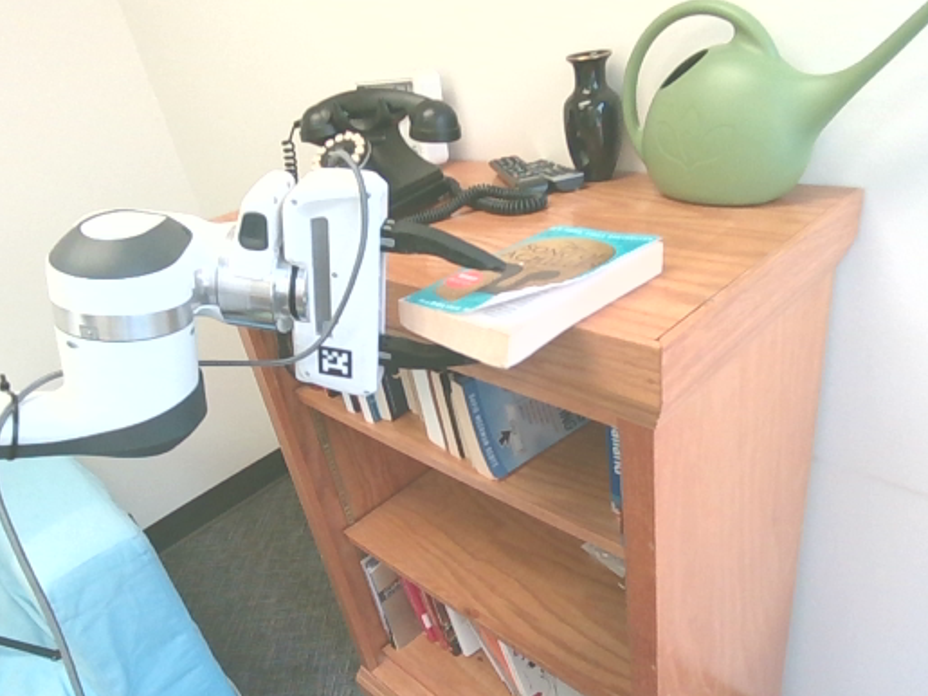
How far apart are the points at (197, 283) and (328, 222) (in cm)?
11.5
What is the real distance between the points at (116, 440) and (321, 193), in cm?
24.0
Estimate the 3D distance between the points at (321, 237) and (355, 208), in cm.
4.1
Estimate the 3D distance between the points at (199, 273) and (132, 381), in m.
0.102
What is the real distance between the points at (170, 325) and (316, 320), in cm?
12.6
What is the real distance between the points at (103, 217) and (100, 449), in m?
0.171
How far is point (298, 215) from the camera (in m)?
0.542
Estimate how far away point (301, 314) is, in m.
0.588
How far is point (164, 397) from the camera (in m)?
0.532
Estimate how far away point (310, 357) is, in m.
0.629
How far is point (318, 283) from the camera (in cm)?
58.4
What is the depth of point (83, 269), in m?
0.474
